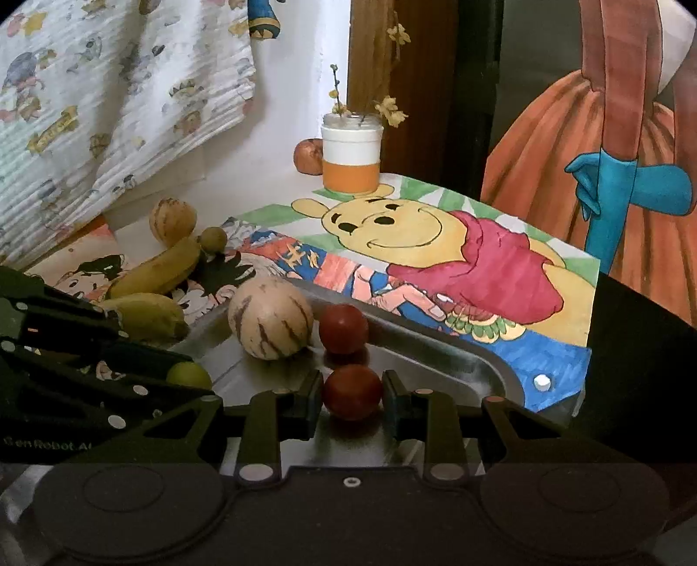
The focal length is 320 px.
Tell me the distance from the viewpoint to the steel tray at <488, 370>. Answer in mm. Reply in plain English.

From the viewpoint of this photo, the steel tray at <488, 370> is 168 millimetres away.

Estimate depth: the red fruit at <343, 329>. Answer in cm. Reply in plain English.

The red fruit at <343, 329> is at a depth of 18.3 centimetres.

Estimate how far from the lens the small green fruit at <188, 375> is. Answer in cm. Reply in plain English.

From the viewpoint of this photo, the small green fruit at <188, 375> is 15.3 centimetres away.

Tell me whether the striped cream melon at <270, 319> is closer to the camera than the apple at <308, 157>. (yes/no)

Yes

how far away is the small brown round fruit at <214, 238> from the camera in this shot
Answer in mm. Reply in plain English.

The depth of the small brown round fruit at <214, 238> is 280 millimetres.

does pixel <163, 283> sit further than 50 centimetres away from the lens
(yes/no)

No

